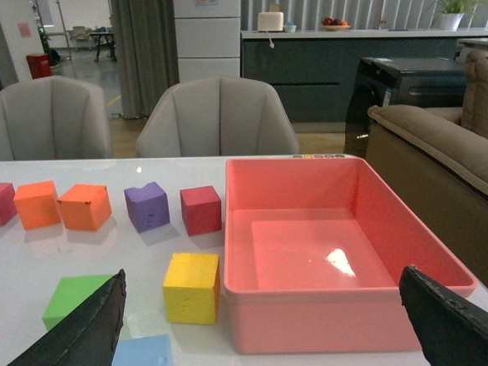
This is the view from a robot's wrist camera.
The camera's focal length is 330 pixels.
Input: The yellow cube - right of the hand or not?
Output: no
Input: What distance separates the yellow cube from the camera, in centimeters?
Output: 38
